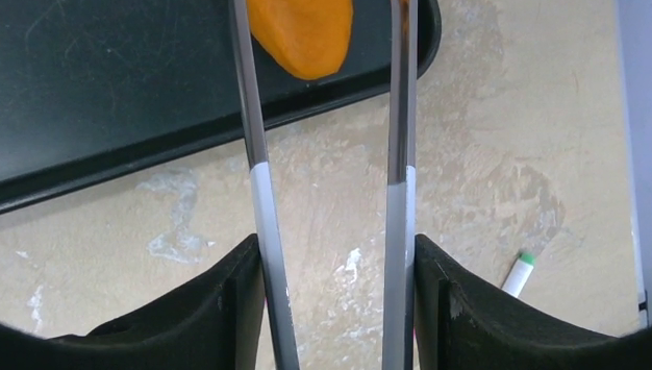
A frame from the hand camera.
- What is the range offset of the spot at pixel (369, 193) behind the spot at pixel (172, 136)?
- Depth difference is 1.6in.
